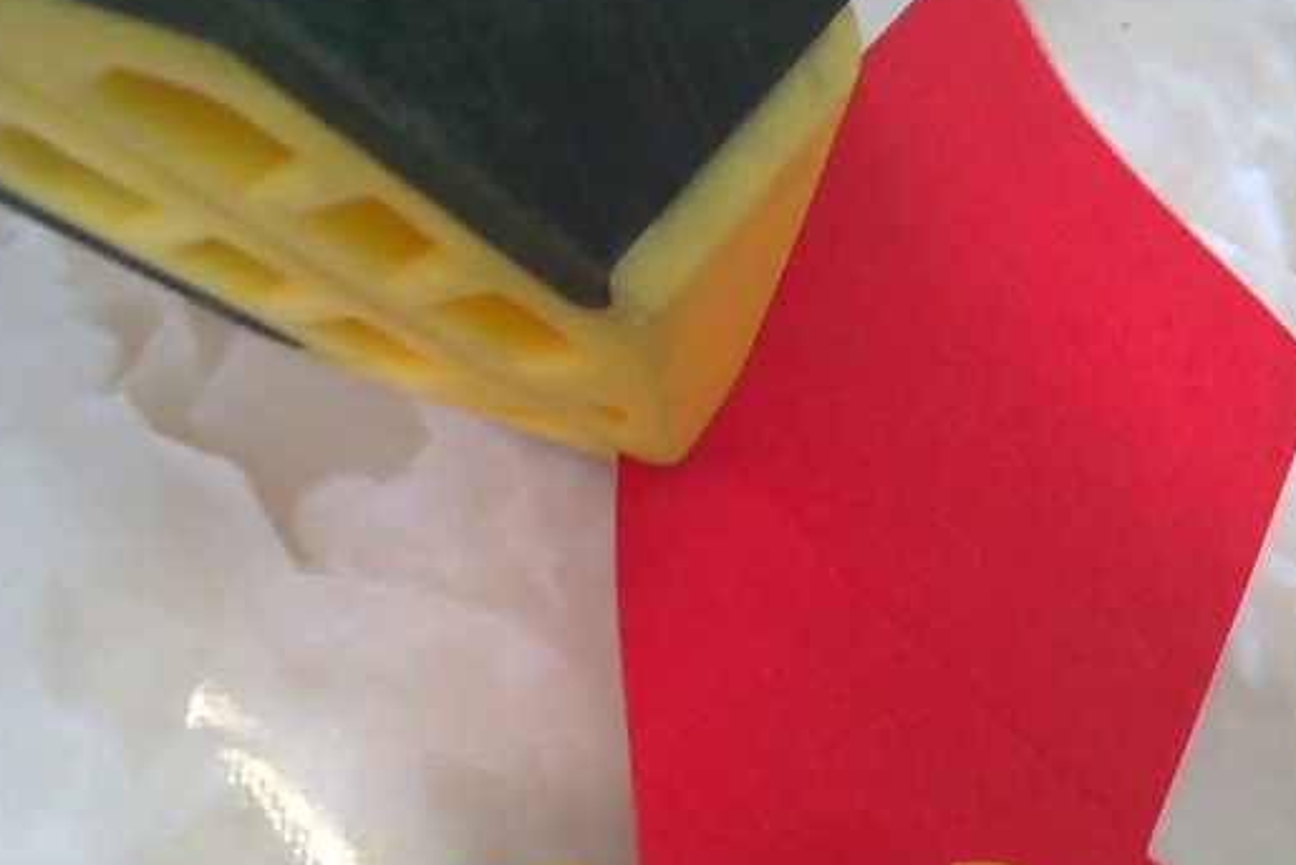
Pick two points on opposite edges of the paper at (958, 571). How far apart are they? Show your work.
Actual size ≈ 9.6 cm
Edge pixels: (618, 470), (1222, 650)
Apparent size = √((1222 − 618)² + (650 − 470)²) = 630 px
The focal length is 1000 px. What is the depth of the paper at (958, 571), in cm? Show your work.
Distance from the camera = focal length × actual size / apparent size = 1000 × 9.6 / 630 = 15.2 cm
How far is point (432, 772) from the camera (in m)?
0.115
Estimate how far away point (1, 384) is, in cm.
11.9
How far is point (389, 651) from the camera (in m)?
0.119
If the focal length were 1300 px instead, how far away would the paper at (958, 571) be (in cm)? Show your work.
Distance from the camera = focal length × actual size / apparent size = 1300 × 9.6 / 630 = 19.8 cm
